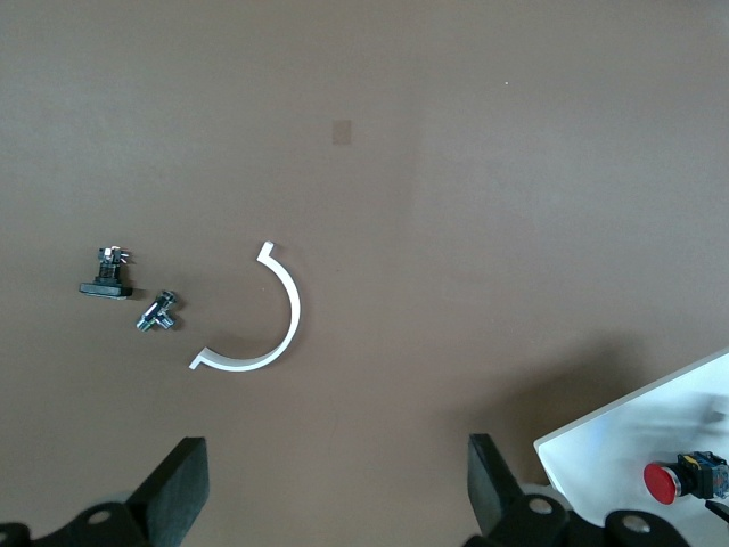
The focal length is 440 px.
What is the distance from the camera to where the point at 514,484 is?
0.116 meters

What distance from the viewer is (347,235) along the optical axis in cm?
57.4

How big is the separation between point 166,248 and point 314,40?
0.322 m

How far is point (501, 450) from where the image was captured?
2.051ft

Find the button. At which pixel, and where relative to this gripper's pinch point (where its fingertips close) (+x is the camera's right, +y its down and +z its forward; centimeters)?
[671,479], offset (31.8, 14.1, 28.0)

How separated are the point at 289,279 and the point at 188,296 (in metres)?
0.138

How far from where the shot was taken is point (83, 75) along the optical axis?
0.537m

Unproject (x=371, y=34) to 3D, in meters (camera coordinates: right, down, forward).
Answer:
(0.005, -0.298, 0.537)

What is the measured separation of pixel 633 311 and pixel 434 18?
46.4 cm

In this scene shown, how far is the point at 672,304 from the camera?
1.963 ft

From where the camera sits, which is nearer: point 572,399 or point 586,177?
point 586,177

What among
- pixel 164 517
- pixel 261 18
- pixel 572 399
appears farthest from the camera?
pixel 572 399

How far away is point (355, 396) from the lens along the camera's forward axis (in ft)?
1.995

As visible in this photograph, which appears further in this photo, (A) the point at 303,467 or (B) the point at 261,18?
(A) the point at 303,467

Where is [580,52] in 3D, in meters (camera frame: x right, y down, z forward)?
(0.265, -0.281, 0.546)

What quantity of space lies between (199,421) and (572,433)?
18.60 inches

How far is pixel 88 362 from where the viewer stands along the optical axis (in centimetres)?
59.2

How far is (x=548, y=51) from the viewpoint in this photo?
545 millimetres
